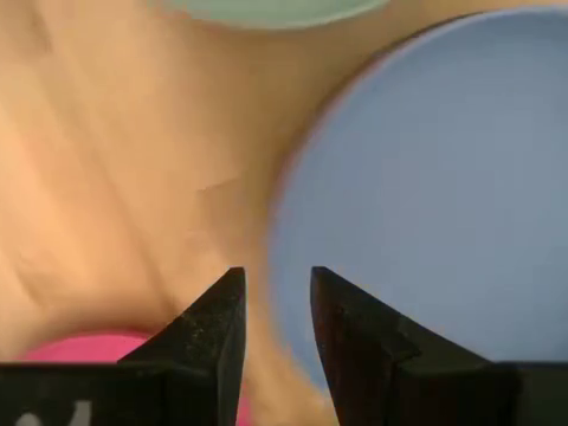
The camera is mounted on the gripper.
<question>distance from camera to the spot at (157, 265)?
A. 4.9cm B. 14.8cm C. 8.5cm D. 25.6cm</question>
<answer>D</answer>
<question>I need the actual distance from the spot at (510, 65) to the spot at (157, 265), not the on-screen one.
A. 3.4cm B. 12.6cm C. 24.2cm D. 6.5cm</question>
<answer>C</answer>
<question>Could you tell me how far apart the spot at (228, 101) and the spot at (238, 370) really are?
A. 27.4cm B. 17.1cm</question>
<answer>B</answer>
